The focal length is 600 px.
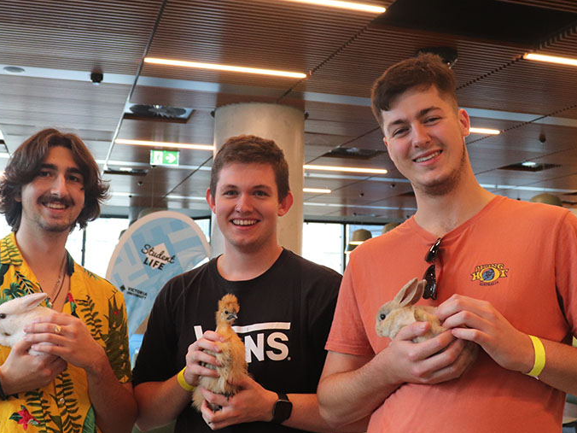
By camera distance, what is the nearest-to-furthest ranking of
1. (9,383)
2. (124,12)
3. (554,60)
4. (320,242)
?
(9,383) → (124,12) → (554,60) → (320,242)

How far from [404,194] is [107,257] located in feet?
32.8

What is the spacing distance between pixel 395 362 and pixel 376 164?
9268 millimetres

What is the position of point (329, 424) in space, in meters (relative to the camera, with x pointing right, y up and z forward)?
(0.11, -0.57, 1.66)

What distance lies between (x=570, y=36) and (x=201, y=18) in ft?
10.1

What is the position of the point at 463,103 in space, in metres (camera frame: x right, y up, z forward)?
(2.01, 1.30, 7.01)

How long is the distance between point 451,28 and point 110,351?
4.14 meters

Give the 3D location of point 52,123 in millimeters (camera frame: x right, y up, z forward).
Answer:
(-3319, 1308, 8407)

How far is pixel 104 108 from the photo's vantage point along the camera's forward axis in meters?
7.52

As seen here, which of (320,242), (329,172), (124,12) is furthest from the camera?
(320,242)

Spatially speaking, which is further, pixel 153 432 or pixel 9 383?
pixel 153 432

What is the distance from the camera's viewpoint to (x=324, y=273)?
192cm

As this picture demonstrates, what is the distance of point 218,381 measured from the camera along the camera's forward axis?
5.15 feet

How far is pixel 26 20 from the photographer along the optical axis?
4872 millimetres

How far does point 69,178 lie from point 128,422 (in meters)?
0.77

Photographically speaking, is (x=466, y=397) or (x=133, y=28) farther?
(x=133, y=28)

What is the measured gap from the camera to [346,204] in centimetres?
1561

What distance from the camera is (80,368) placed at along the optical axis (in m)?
1.73

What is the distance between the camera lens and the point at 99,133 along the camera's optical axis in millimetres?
8817

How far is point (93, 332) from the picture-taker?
181 cm

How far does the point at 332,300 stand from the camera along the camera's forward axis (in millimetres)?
1849

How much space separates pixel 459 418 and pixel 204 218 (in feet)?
58.7

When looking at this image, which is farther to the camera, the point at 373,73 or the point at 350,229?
the point at 350,229
